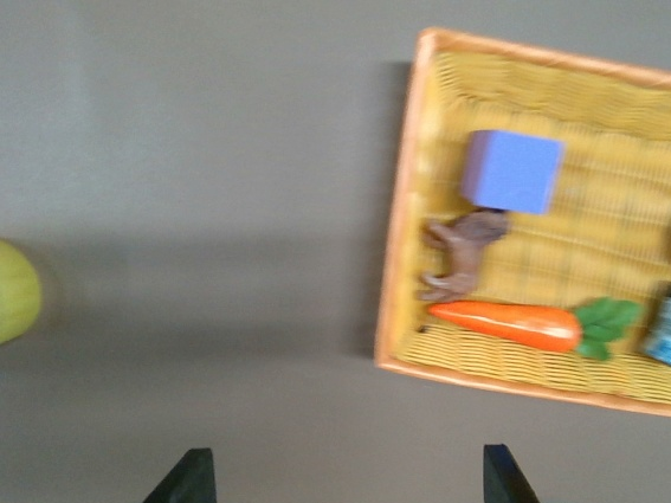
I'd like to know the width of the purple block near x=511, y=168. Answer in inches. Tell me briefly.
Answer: The width of the purple block near x=511, y=168 is 3.0 inches.
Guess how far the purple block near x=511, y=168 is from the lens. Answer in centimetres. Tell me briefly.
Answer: The camera is separated from the purple block near x=511, y=168 by 37.2 centimetres.
